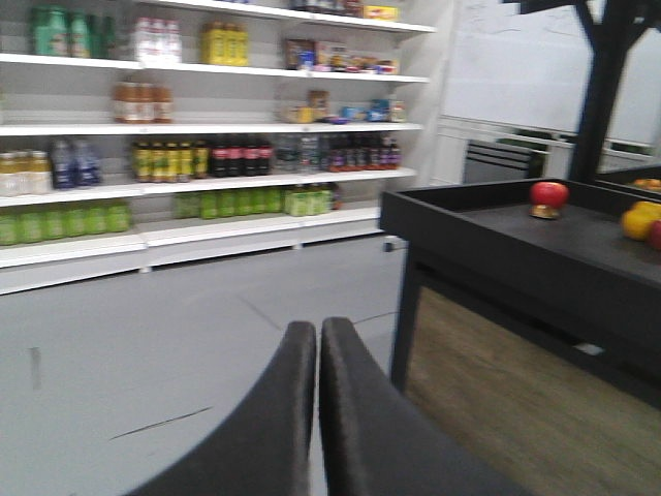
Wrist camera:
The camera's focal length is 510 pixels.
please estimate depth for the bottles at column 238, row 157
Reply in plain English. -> The camera is separated from the bottles at column 238, row 157 by 2856 millimetres.
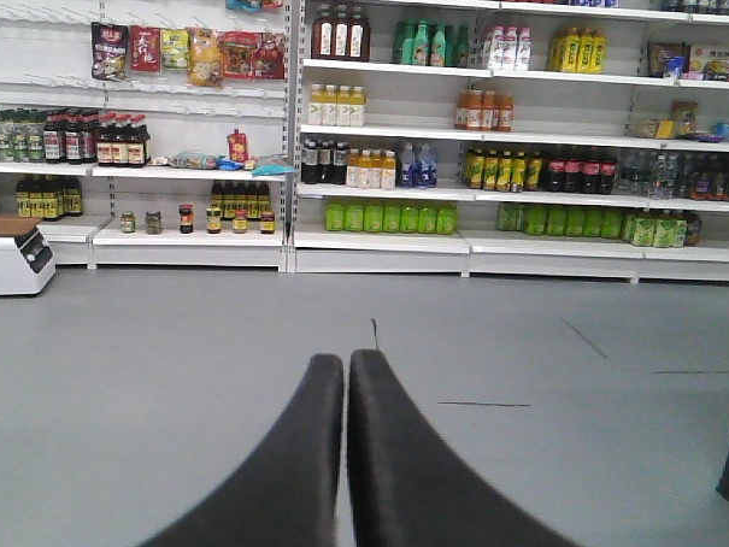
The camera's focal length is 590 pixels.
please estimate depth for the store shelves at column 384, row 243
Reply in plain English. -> The camera is separated from the store shelves at column 384, row 243 by 2924 millimetres.
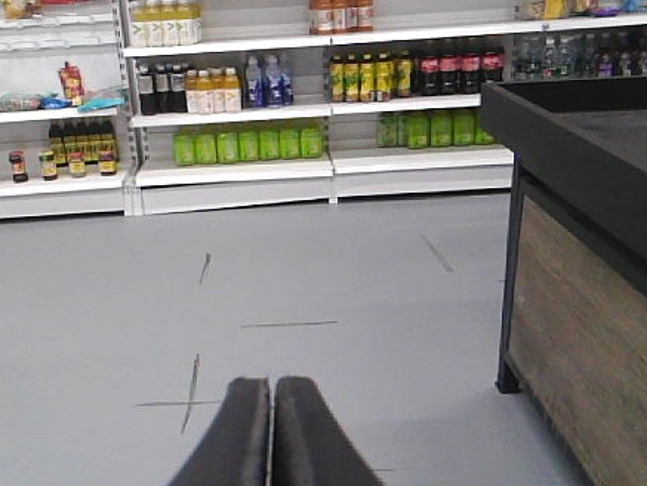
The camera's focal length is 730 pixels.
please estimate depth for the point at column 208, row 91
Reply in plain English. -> The camera is separated from the point at column 208, row 91 by 3116 millimetres.
